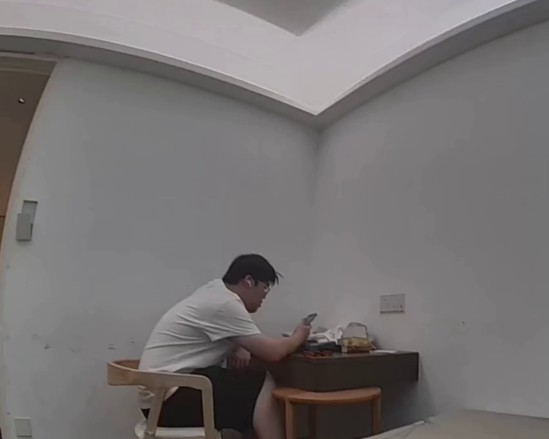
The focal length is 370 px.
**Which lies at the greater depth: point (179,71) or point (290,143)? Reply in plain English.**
As for point (179,71) and point (290,143), the farther away is point (290,143).

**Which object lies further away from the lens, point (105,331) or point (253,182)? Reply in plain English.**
Out of point (105,331) and point (253,182), the one further from the camera is point (253,182).

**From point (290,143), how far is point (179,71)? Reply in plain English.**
The vector from point (290,143) to point (179,71) has a length of 0.94 m.

